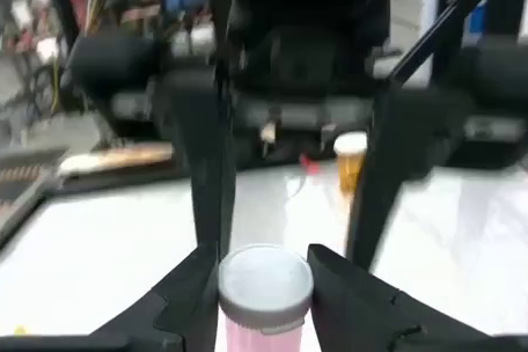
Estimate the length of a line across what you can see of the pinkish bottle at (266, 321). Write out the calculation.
Real size: about 2.0 cm
Endpoints: (227, 321), (303, 321)
Size in pixels = 303 - 227 = 76 px
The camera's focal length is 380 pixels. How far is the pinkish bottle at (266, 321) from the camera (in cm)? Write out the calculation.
Distance = focal length * real size / size in pixels = 380 * 2.0 / 76 = 10.0 cm
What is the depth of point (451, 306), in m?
0.334
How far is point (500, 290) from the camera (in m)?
0.339
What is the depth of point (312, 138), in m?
0.160
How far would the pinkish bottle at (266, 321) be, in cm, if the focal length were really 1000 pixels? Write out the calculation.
Distance = focal length * real size / size in pixels = 1000 * 2.0 / 76 = 26.3 cm
